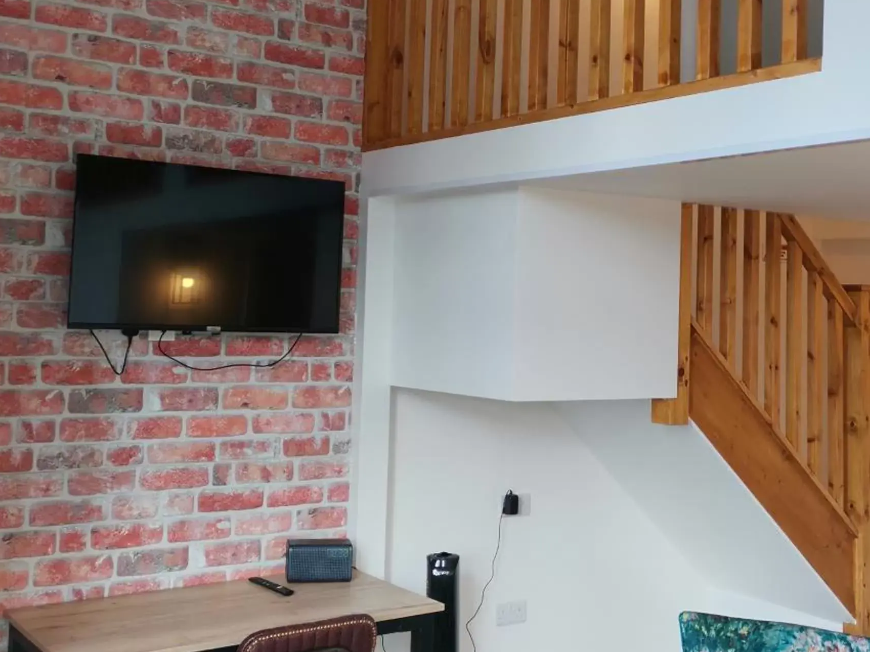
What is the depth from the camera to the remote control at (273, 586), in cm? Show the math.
Opposite edges: (249, 577), (293, 595)
Real size across the view ≈ 14.3 cm
Size in pixels = √((293 - 249)² + (595 - 577)²) = 48 px
Focal length ≈ 1140 px
Depth = focal length · real size / size in pixels = 1140 · 14.3 / 48 = 339.6 cm
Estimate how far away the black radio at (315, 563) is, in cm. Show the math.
Opposite edges: (285, 560), (353, 560)
Real size across the view ≈ 21.7 cm
Size in pixels = 353 - 285 = 68 px
Depth = focal length · real size / size in pixels = 1140 · 21.7 / 68 = 363.8 cm
